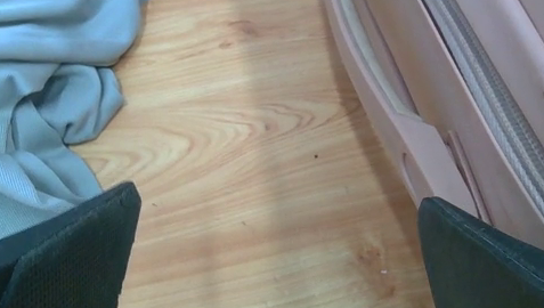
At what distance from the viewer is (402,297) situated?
227mm

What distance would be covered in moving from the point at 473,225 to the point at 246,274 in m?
0.14

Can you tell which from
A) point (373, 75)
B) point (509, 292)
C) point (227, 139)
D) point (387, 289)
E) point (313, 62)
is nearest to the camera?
point (509, 292)

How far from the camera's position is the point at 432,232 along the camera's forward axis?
0.14 m

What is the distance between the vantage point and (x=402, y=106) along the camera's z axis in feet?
0.63

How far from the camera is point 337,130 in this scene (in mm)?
281

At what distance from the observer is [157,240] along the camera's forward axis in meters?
0.25

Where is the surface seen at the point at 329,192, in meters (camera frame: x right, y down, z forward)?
(0.030, 0.020, 0.259)

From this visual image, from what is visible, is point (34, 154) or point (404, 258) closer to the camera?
point (404, 258)

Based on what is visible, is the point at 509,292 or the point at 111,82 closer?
the point at 509,292

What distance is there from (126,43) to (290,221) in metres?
0.16

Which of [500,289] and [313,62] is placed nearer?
[500,289]

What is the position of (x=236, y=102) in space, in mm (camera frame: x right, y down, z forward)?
(-21, -31, 296)

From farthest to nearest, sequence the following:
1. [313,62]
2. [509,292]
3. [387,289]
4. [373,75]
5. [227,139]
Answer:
[313,62]
[227,139]
[387,289]
[373,75]
[509,292]

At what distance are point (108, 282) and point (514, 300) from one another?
0.314 feet

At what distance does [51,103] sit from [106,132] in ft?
0.11

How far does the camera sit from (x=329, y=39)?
0.32m

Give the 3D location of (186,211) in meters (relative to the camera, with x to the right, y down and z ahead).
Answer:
(-0.044, 0.030, 0.258)

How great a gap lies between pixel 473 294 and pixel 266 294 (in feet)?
0.45

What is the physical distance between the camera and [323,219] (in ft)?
0.82

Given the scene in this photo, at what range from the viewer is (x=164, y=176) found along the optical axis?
0.887ft

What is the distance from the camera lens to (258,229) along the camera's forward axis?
25.0 centimetres

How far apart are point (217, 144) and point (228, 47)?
0.254 ft
